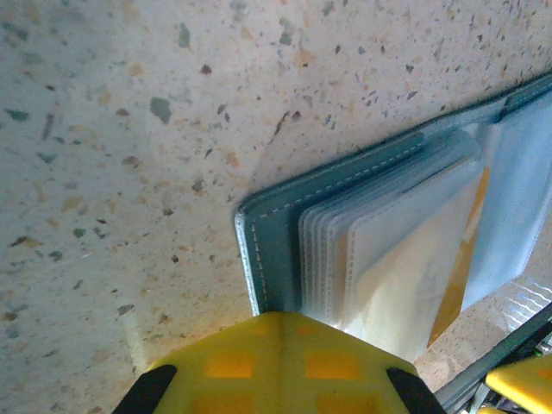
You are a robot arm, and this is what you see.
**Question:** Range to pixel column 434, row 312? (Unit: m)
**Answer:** 0.123 m

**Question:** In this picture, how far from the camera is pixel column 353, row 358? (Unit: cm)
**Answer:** 6.8 cm

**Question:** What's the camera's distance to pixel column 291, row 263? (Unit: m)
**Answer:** 0.084 m

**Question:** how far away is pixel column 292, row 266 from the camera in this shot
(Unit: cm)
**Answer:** 8.5 cm

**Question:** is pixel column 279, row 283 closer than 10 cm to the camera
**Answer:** yes

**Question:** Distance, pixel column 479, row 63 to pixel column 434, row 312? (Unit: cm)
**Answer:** 8.6 cm

